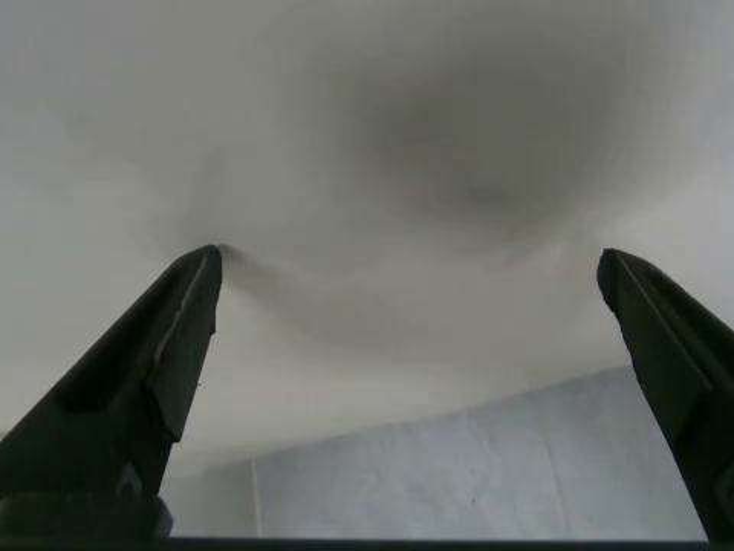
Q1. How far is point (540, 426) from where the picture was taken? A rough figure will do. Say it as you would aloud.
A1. Sixty centimetres

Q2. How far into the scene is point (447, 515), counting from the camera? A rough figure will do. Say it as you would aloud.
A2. Sixty-six centimetres

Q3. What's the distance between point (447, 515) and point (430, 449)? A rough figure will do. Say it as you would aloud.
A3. Nine centimetres

